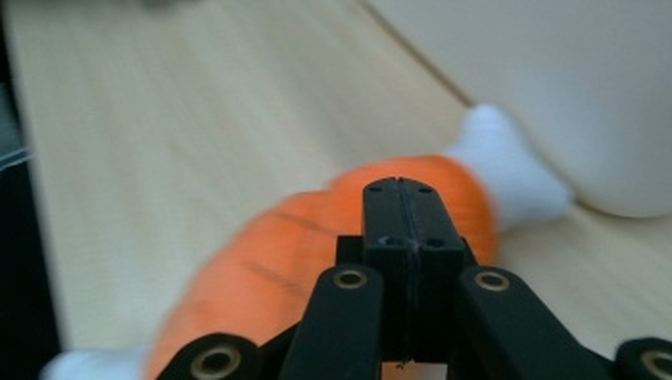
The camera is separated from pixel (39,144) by 24.3 cm.
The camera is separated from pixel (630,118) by 14.5 cm.
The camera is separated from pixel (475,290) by 6.6 cm.
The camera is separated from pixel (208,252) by 19.2 cm.
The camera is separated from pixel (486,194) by 15.2 cm.
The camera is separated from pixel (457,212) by 13.6 cm.
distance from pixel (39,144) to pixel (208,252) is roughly 13.3 cm
